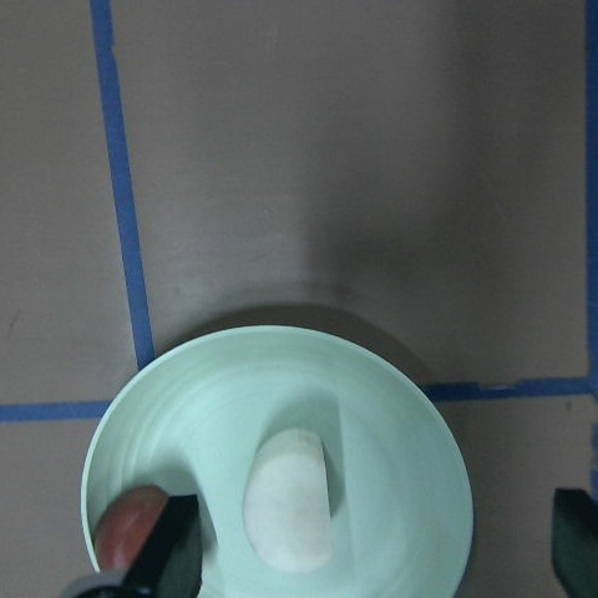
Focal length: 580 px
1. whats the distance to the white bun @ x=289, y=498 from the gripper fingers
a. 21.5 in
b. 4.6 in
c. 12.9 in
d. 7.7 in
b
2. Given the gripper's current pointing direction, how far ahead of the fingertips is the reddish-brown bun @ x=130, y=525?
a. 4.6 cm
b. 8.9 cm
b
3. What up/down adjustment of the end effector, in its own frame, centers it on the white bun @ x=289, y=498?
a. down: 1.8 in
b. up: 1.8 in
a
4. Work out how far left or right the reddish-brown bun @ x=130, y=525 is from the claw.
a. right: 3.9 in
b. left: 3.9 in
b
